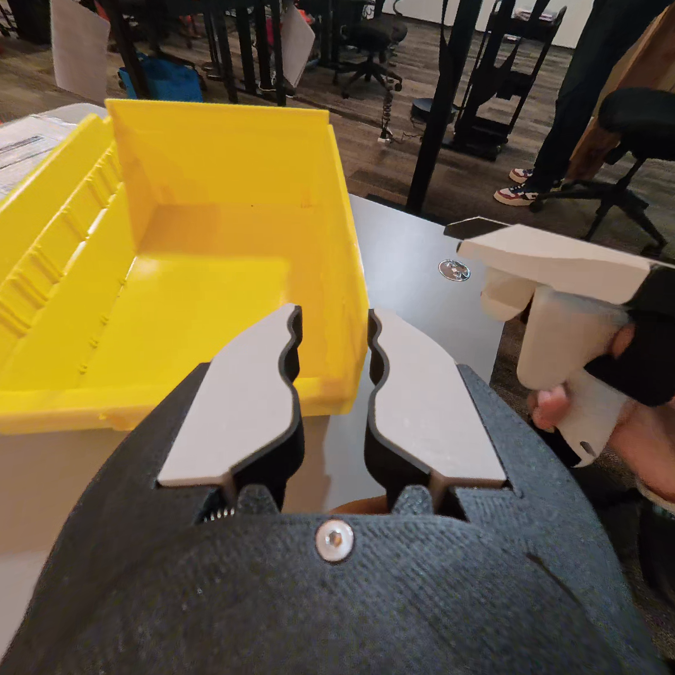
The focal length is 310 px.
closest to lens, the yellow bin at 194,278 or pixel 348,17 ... The yellow bin at 194,278.
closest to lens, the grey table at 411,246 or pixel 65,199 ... Pixel 65,199.
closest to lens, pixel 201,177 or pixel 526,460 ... Pixel 526,460.
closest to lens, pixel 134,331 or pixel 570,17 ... Pixel 134,331.
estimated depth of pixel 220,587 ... 4.6 centimeters.
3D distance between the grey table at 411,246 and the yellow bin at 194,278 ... 23.6 centimeters.
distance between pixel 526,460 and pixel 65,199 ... 31.8 centimeters.
